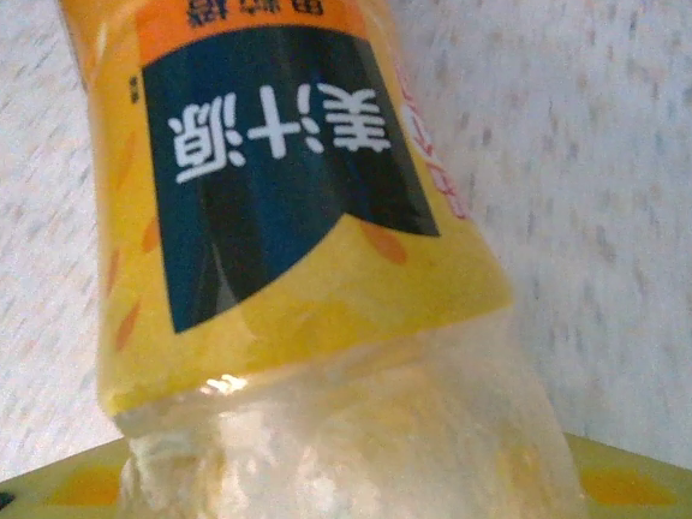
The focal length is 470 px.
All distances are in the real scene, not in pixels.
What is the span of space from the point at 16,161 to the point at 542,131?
167mm

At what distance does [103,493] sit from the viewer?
70 millimetres

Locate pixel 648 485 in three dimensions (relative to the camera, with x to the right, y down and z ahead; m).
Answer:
(0.044, 0.033, 0.066)

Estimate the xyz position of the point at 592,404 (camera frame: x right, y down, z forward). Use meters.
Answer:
(0.056, 0.033, 0.104)

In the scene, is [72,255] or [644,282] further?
[72,255]

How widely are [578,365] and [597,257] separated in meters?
0.025

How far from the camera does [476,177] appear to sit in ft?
0.386

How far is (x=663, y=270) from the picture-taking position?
0.104 metres

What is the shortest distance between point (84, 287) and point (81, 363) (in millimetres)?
23

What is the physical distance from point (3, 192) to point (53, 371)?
6.5 cm

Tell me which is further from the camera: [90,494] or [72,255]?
[72,255]

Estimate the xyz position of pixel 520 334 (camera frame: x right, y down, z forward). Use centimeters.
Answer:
(4.1, 1.8, 11.0)

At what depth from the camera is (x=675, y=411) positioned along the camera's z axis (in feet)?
0.327

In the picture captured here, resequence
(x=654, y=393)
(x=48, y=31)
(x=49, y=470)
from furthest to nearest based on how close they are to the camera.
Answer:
(x=48, y=31) → (x=654, y=393) → (x=49, y=470)

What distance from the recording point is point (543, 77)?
0.117m

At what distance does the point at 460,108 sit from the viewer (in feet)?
0.397

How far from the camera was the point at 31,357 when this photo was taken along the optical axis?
148mm

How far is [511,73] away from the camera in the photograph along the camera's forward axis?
119 millimetres

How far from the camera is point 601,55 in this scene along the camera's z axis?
113mm

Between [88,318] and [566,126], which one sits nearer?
[566,126]

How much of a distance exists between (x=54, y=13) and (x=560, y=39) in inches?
6.48

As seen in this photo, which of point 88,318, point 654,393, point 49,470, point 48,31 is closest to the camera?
point 49,470
